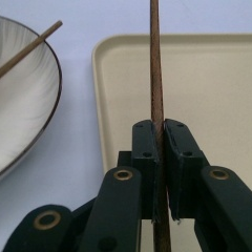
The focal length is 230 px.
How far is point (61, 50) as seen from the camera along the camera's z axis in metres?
0.224

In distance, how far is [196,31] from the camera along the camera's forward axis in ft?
0.869

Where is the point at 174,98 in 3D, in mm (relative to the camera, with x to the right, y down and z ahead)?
(42, -24, 196)

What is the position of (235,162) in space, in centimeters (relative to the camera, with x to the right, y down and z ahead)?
(8.0, 2.7, 16.3)

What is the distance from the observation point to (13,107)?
0.171 metres

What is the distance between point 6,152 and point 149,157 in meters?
0.111

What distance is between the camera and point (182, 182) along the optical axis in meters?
0.074

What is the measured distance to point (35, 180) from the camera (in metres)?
0.148

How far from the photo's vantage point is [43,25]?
24.6 centimetres

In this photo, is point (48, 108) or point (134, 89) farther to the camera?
point (134, 89)

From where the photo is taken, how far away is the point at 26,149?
12.5 centimetres

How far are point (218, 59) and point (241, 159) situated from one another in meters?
0.118

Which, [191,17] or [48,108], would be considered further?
[191,17]

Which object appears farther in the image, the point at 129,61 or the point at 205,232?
the point at 129,61

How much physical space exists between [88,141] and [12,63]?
78 mm

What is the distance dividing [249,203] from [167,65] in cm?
18.3

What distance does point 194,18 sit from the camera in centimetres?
28.3
